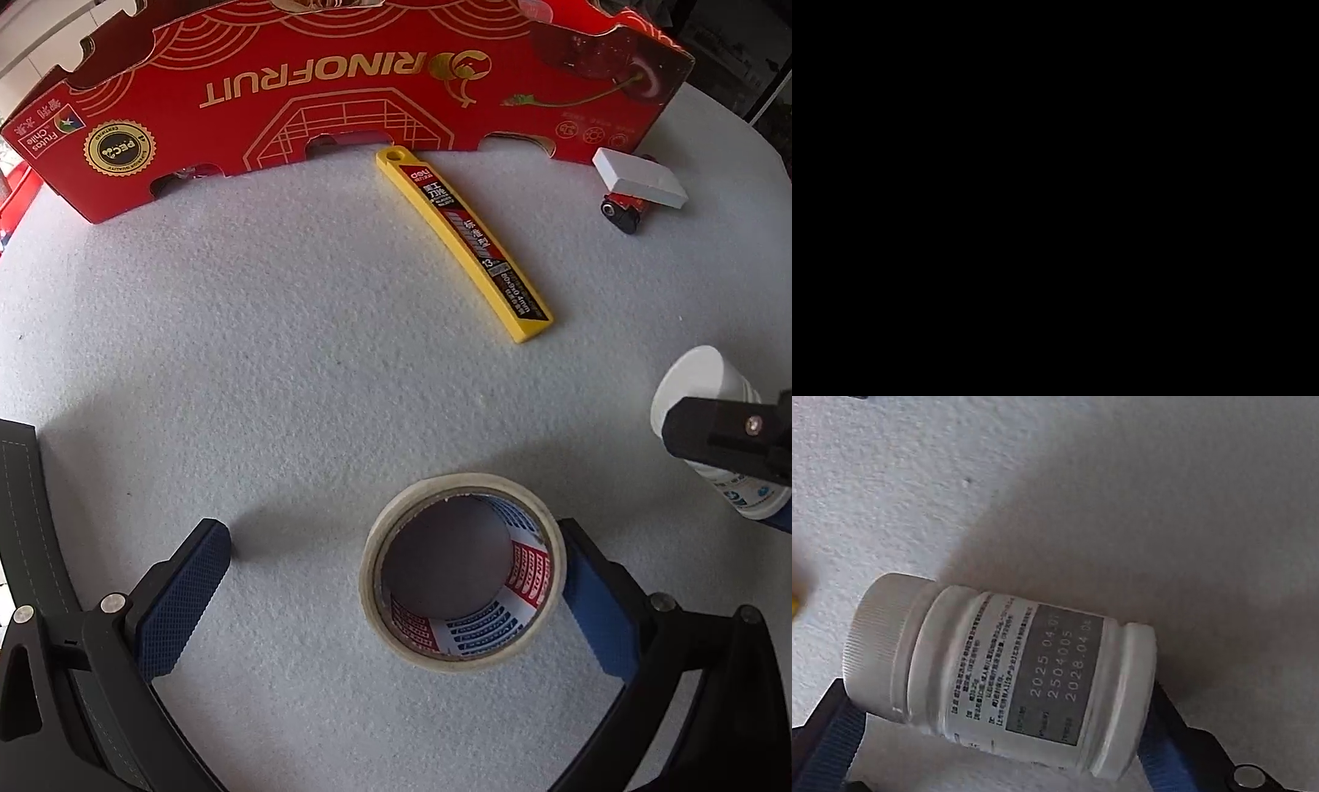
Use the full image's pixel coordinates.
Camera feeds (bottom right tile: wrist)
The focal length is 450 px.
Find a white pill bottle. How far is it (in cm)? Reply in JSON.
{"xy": [999, 674], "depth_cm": 9.0}
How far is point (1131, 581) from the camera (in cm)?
12.0
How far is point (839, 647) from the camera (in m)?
0.147
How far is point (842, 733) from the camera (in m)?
0.095
